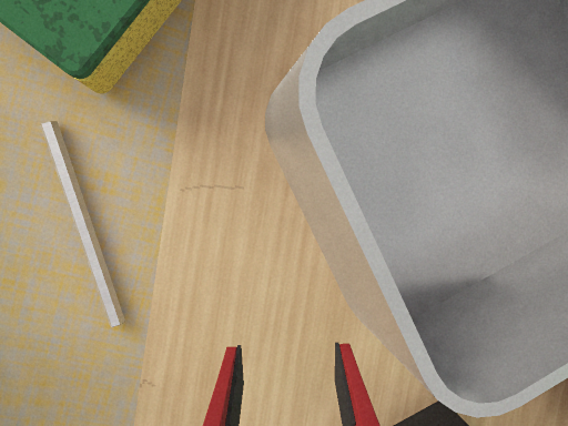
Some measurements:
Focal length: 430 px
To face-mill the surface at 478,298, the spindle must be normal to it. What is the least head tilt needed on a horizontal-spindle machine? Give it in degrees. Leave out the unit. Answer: 0
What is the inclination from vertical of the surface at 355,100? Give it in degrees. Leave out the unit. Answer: 90
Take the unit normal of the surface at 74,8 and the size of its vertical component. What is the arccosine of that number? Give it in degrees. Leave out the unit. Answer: 0
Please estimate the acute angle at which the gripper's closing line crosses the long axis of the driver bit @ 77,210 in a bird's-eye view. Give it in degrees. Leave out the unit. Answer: 76
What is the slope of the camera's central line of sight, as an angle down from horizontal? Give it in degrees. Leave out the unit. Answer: 79
